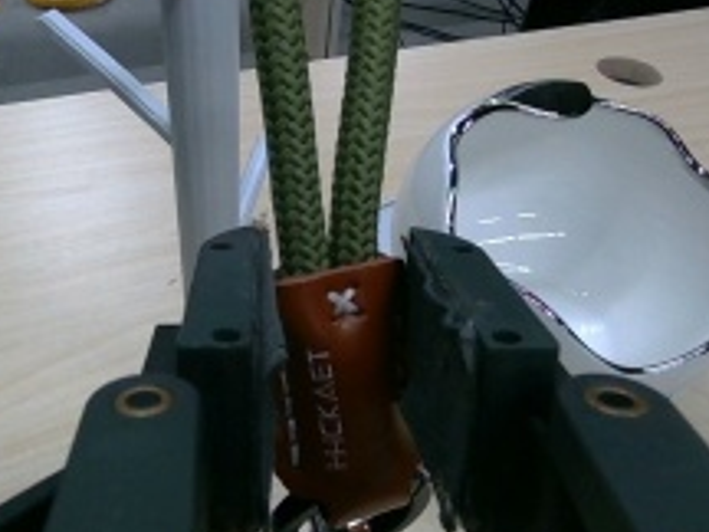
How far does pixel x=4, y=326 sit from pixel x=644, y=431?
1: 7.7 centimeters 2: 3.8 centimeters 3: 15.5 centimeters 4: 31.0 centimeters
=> 4
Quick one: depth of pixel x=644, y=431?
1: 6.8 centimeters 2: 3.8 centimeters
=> 1
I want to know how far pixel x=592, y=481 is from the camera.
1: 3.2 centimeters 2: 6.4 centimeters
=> 2
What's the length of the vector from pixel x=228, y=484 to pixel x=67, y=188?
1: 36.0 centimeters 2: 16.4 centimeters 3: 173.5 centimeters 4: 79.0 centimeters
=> 1
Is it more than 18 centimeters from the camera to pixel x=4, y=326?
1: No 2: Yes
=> 2
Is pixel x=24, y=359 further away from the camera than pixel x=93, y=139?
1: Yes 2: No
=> 2
